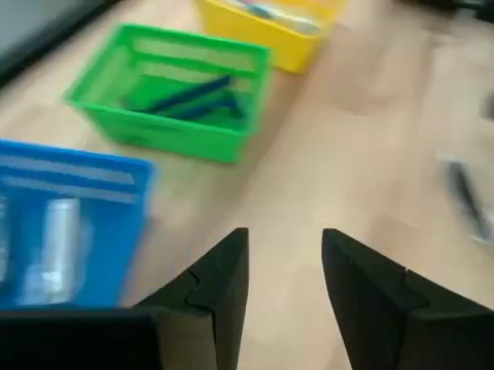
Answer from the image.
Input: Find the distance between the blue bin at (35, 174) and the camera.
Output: around 9.9 inches
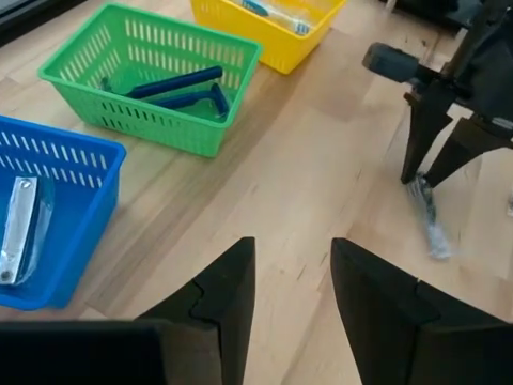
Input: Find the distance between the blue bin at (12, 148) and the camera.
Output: around 9.7 inches
